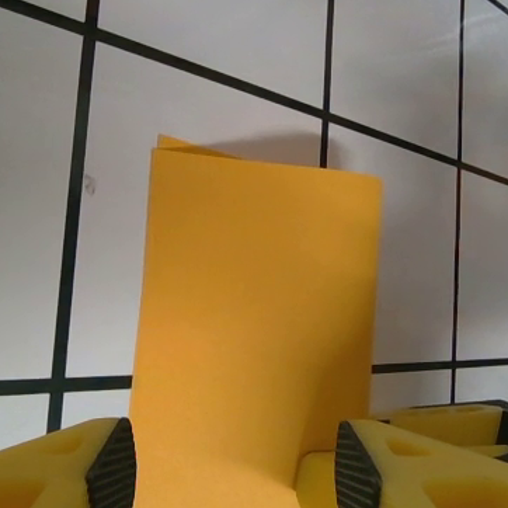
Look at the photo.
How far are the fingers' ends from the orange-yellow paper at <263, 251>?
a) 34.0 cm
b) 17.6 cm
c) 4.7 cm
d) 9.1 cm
d

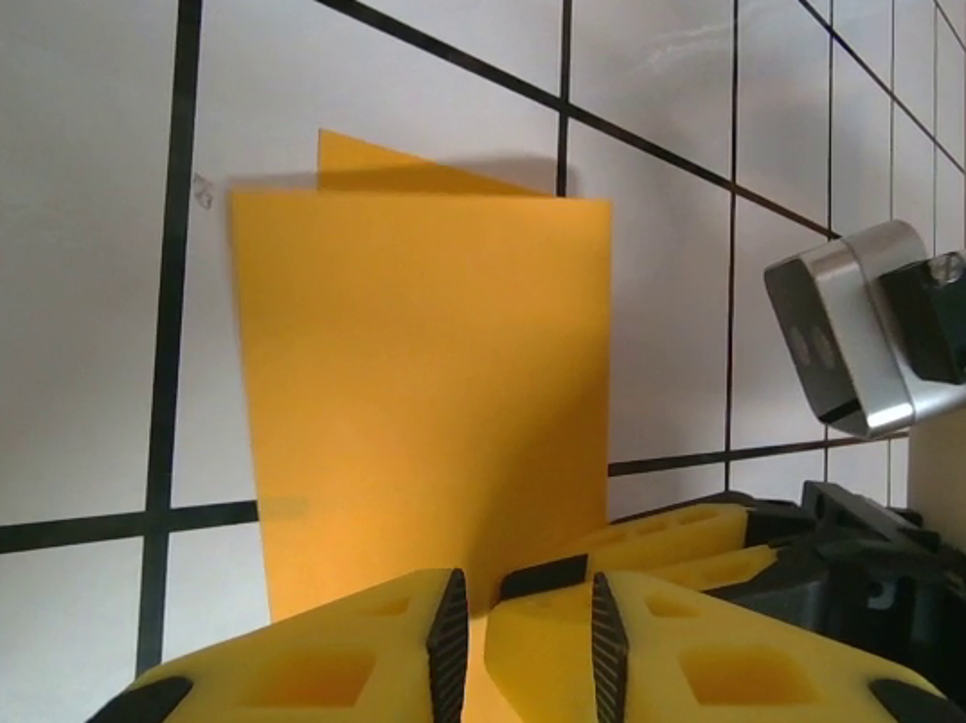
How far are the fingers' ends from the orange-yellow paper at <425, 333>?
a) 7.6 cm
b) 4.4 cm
a

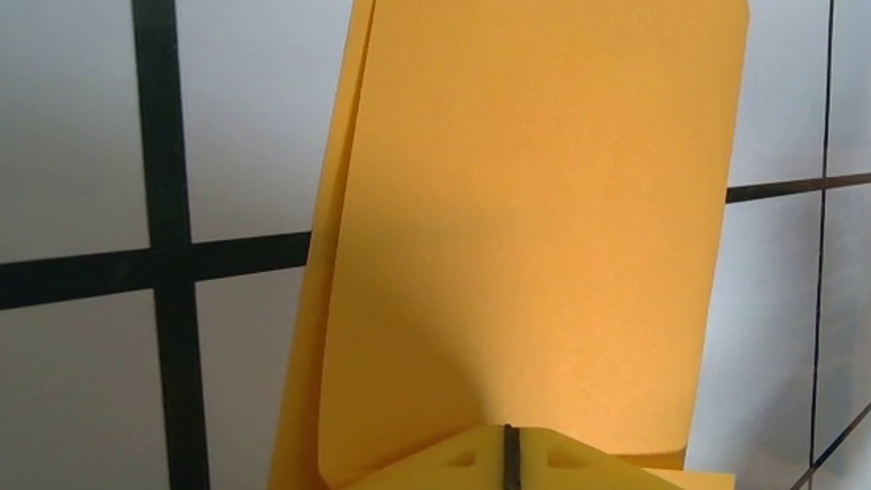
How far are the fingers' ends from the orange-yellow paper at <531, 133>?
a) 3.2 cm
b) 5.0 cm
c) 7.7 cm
b

